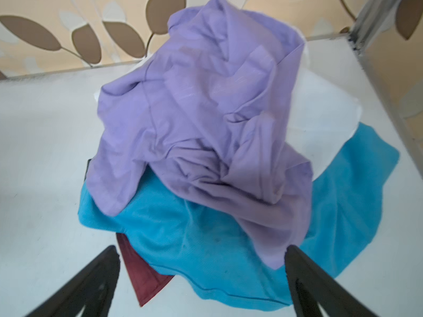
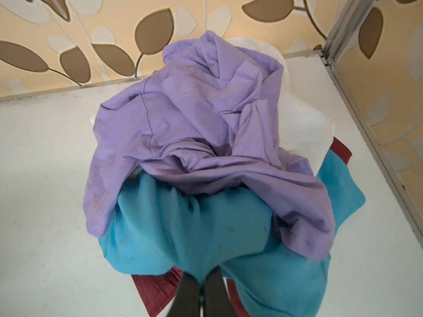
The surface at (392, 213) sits 30.3cm from the camera.
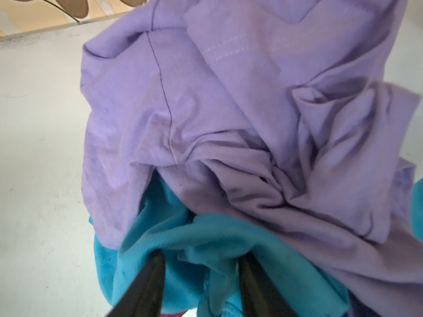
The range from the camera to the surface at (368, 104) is 9.2cm.
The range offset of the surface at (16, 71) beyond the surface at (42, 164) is 5.8cm.
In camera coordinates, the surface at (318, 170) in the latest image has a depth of 10.2cm.
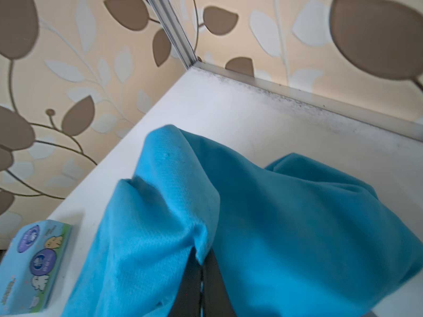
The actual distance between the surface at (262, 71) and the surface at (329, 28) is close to 14.4cm.
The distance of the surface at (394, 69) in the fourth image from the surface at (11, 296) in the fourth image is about 59.6cm.
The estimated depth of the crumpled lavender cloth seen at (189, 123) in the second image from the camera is 16.5cm.
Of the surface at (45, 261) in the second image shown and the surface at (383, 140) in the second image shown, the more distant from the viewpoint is the surface at (383, 140) in the second image shown.
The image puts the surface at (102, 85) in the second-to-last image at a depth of 12.8cm.
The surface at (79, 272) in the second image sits 27.2cm from the camera.
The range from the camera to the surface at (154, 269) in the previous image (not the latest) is 7.7cm.
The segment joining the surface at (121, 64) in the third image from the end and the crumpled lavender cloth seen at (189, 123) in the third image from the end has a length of 38.6cm.
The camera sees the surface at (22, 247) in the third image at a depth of 23.7cm.
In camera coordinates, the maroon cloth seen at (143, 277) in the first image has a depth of 23.4cm.
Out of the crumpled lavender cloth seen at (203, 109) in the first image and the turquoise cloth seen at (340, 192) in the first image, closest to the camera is the crumpled lavender cloth.
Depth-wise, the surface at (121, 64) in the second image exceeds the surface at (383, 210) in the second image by 12.5cm.
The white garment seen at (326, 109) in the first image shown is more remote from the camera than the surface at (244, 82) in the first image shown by 5.5cm.
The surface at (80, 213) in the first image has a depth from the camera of 19.8cm.
